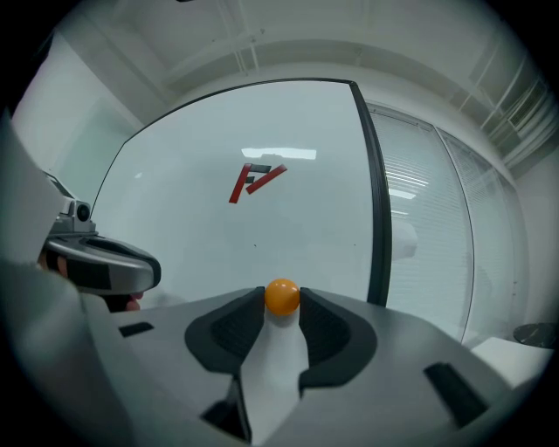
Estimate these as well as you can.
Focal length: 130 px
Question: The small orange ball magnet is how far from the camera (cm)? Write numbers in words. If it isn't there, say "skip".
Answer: eleven centimetres

